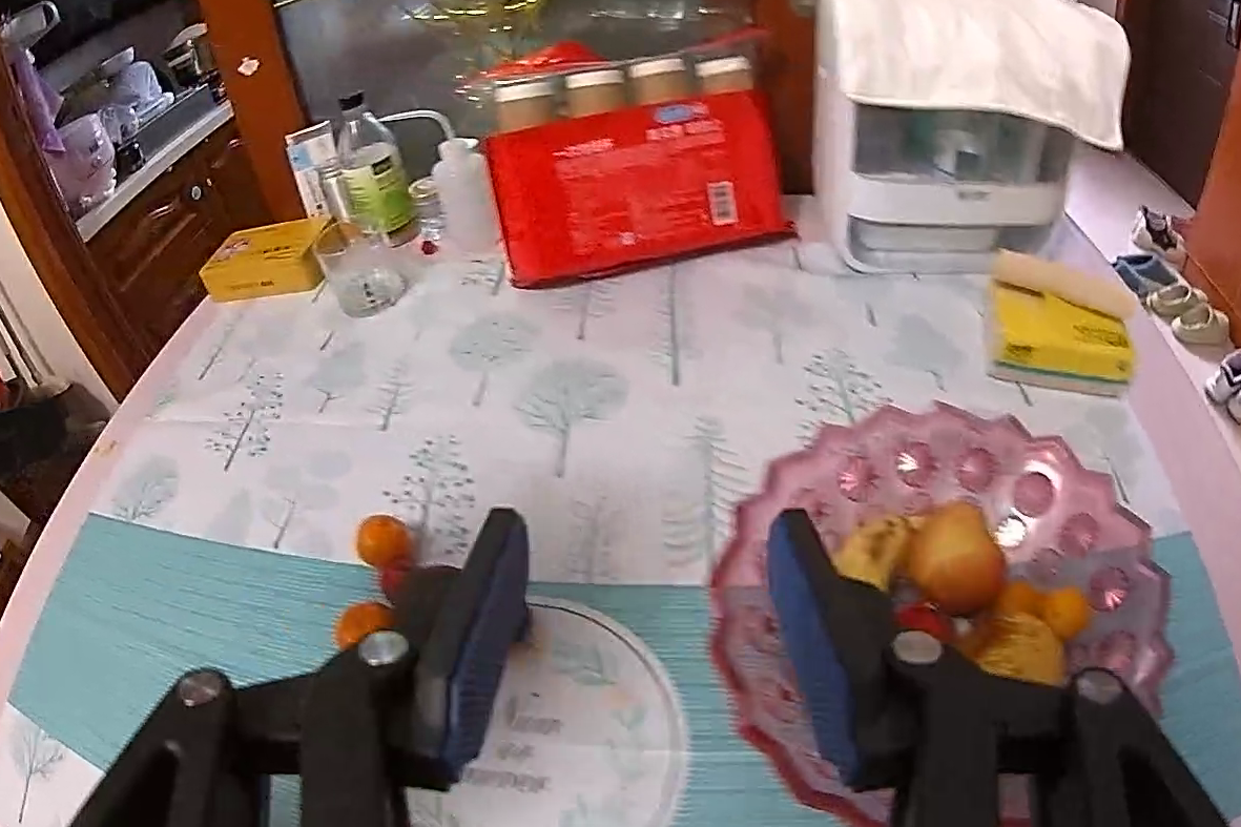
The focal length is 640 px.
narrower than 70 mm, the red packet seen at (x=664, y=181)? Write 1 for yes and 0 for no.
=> 0
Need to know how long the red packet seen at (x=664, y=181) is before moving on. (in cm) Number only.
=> 28.1
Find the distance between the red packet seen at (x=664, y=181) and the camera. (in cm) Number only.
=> 61.0
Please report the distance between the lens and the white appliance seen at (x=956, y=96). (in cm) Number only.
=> 45.5
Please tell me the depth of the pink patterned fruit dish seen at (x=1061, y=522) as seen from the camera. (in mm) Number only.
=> 346
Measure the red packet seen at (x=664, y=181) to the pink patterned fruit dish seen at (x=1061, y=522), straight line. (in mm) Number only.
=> 460
